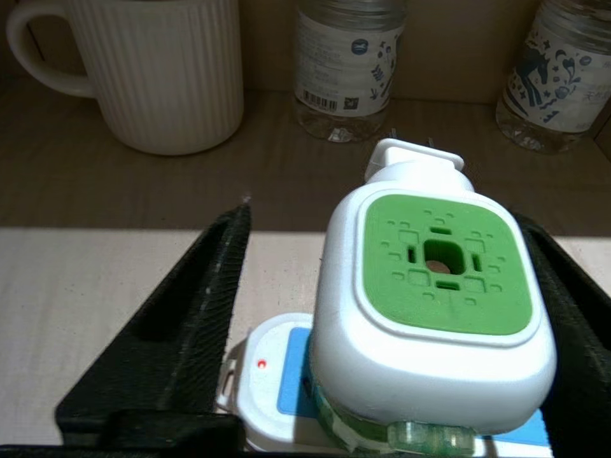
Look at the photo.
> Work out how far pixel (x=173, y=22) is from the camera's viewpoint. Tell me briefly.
Looking through the camera, pixel (x=173, y=22) is about 0.216 m away.
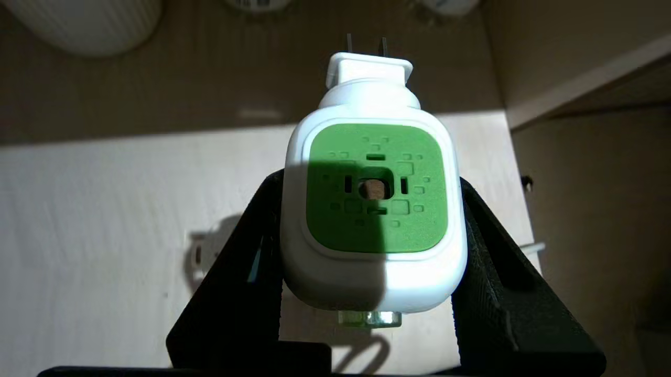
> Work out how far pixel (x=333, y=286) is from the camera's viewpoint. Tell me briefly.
Looking through the camera, pixel (x=333, y=286) is about 0.077 m away.
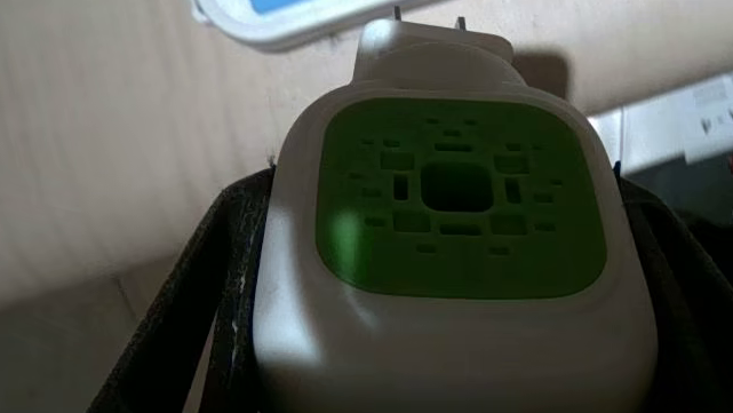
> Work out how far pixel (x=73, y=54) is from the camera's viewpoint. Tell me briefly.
Looking through the camera, pixel (x=73, y=54) is about 0.283 m away.
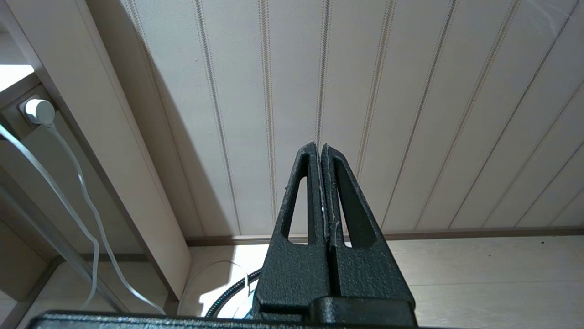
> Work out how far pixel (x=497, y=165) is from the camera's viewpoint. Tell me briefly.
Looking through the camera, pixel (x=497, y=165) is about 0.720 m away.
